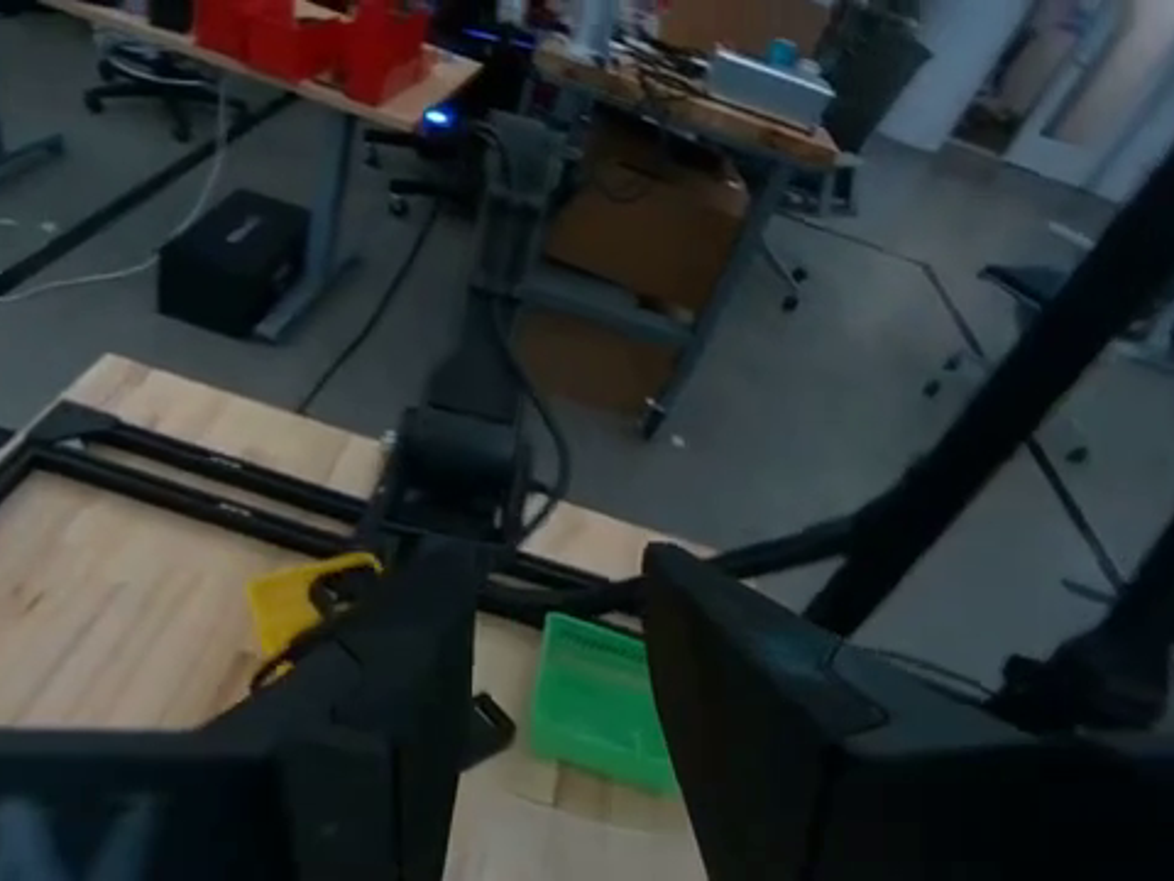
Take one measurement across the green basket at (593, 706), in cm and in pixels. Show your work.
Real size ≈ 12.1 cm
Opposite edges: (591, 769), (631, 638)
Size in the image = √((631 − 591)² + (769 − 638)²) = 137 px
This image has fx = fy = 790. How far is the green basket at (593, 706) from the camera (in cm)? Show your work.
Depth = focal length × real size / size in the image = 790 × 12.1 / 137 = 69.8 cm
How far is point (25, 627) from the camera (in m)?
0.609
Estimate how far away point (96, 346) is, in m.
2.233
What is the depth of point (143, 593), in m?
0.660
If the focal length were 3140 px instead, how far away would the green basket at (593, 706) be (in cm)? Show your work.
Depth = focal length × real size / size in the image = 3140 × 12.1 / 137 = 277.3 cm
